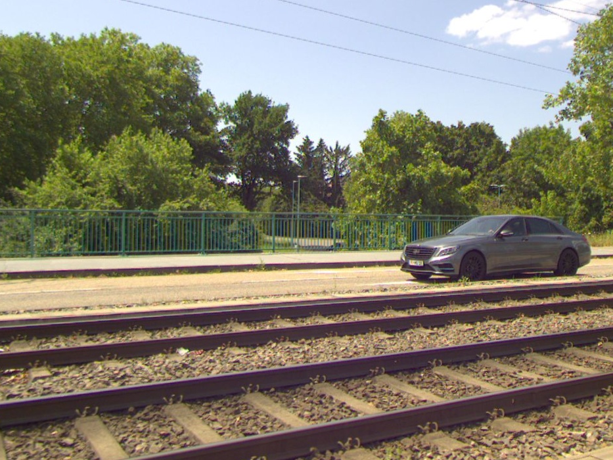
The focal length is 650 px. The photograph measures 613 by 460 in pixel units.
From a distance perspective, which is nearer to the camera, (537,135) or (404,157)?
(404,157)

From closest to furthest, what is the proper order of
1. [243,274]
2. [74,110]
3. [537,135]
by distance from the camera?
1. [243,274]
2. [74,110]
3. [537,135]

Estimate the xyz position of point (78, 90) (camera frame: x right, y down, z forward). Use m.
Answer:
(-22.34, -13.19, 64.10)

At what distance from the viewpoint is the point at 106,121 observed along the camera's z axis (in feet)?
234

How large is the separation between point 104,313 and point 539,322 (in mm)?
5574

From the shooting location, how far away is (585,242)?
16.1 m

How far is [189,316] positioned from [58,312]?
161 cm

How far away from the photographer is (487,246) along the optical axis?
14465 millimetres

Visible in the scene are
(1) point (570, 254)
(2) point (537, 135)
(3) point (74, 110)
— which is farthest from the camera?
(2) point (537, 135)

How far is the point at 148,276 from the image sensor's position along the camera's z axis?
13.8 meters

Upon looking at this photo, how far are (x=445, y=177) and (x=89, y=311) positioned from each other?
23.1 metres

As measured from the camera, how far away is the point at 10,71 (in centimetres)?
5675

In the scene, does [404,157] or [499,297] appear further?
[404,157]

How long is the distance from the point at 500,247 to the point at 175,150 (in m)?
34.3

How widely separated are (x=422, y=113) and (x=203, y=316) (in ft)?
71.8

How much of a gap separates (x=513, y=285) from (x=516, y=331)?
464 cm

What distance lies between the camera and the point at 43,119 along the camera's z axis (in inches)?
2393

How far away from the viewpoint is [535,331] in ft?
24.0

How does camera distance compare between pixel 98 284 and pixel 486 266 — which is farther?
pixel 486 266

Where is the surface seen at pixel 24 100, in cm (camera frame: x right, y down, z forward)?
(-2501, -1105, 5824)

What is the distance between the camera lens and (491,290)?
11.4 m

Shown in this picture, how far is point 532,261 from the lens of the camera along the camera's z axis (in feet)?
49.8

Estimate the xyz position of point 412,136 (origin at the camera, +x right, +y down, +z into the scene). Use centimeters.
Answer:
(474, -398, 2832)
